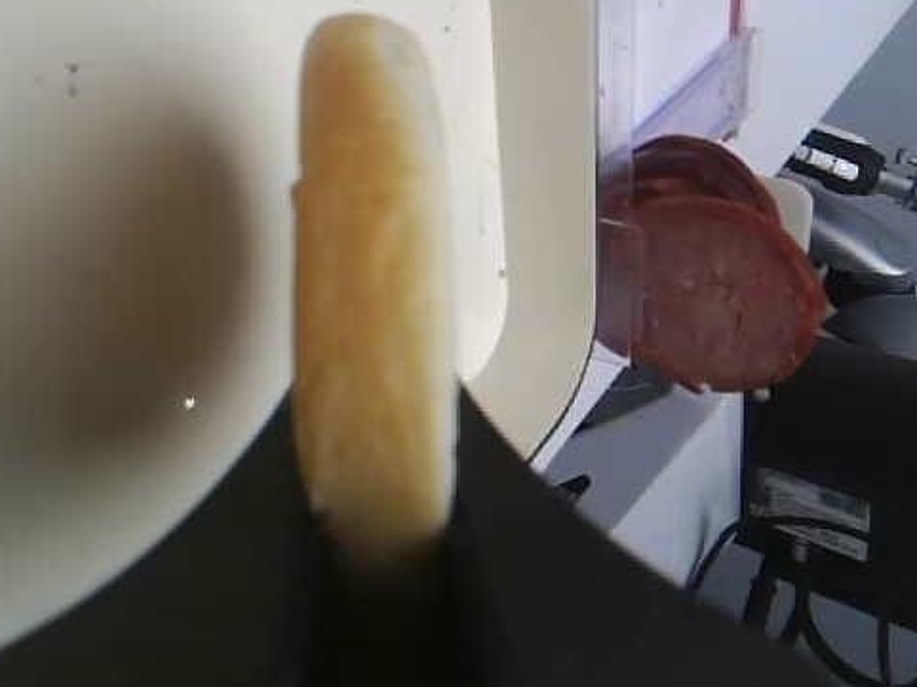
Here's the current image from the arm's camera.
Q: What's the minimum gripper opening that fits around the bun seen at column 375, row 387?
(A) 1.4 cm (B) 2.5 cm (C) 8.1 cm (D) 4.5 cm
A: A
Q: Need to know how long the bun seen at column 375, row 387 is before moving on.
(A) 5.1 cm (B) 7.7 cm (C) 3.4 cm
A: A
